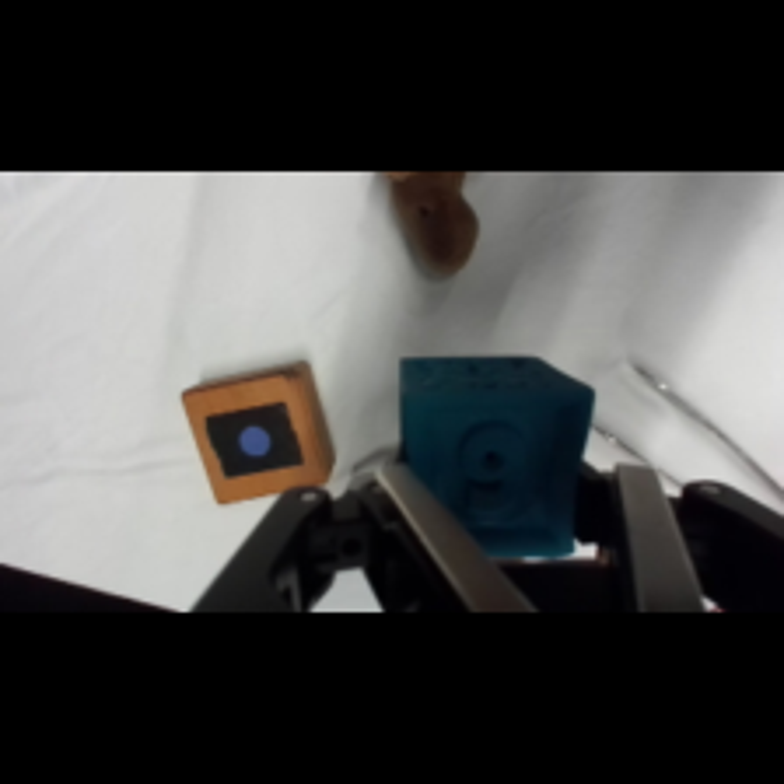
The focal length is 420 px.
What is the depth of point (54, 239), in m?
0.310
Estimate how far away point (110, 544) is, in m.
0.363
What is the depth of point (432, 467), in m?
0.127
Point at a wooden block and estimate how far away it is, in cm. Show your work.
Pixel: (264, 435)
Endpoints: (199, 450), (322, 420)
Span in the image = √((322 − 199)² + (450 − 420)²) = 127 px
Actual span ≈ 9.1 cm
Depth = focal length × actual span ÷ span in the image = 420 × 9.1 ÷ 127 = 30.1 cm
